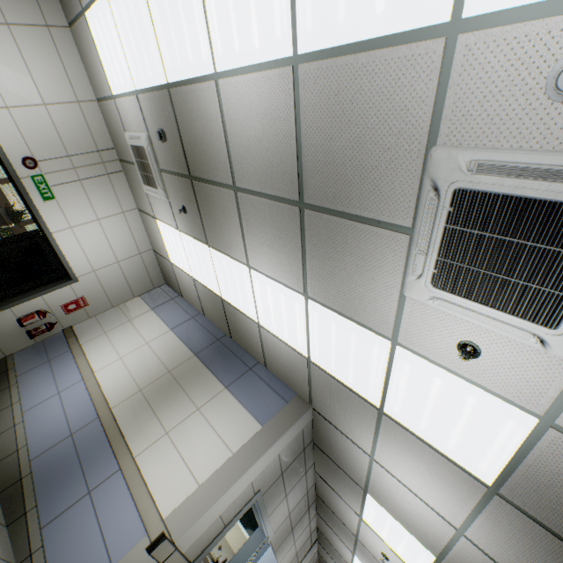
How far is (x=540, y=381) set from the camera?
1662mm

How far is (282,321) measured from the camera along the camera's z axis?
143 inches

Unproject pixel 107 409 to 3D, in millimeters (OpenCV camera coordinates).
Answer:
(-2647, 1950, 4289)

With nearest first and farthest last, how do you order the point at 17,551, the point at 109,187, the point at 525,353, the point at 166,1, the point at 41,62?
the point at 525,353, the point at 166,1, the point at 17,551, the point at 41,62, the point at 109,187

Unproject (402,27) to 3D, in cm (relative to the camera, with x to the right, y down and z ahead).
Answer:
(61, -127, 141)

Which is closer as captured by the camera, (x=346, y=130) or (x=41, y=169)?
(x=346, y=130)

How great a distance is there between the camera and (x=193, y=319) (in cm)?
598

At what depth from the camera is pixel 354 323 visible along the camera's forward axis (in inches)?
104

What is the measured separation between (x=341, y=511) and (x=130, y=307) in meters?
6.00

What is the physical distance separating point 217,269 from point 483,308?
354 centimetres

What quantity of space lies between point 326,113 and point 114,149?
5.30m

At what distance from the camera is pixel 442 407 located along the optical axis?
2305 millimetres

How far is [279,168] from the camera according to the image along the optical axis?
8.10 ft

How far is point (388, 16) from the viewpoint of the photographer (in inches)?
56.4

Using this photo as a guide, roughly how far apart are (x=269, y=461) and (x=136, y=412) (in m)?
2.14

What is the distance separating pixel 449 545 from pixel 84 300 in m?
7.28

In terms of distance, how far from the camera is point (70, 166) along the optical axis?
17.0ft

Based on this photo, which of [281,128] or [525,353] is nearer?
[525,353]

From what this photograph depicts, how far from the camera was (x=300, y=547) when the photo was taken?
652 cm

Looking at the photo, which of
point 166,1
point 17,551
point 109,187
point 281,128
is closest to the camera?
point 281,128

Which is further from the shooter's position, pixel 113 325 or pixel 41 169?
pixel 113 325

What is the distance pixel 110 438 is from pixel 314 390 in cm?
291

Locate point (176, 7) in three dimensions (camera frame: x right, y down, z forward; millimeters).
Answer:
(-945, -2462, 2529)
